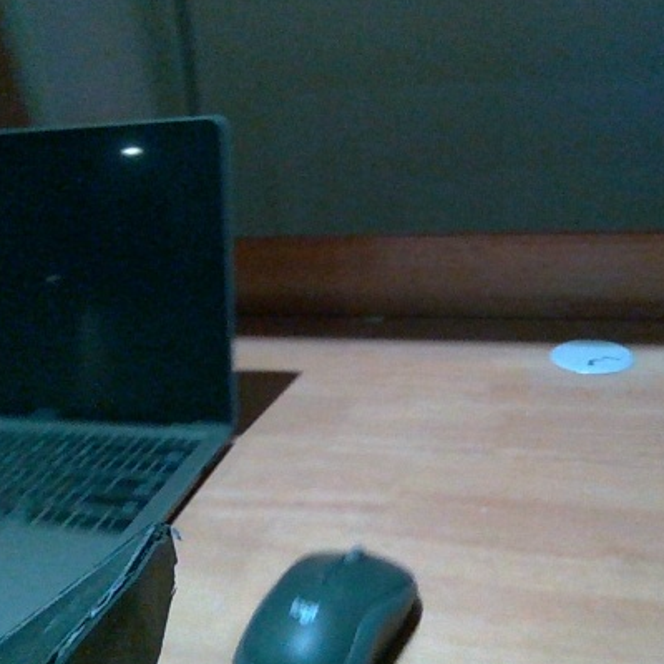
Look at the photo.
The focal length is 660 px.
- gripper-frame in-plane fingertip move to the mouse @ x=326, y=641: left: 3 centimetres and down: 13 centimetres
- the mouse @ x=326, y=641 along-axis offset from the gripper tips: 9 centimetres
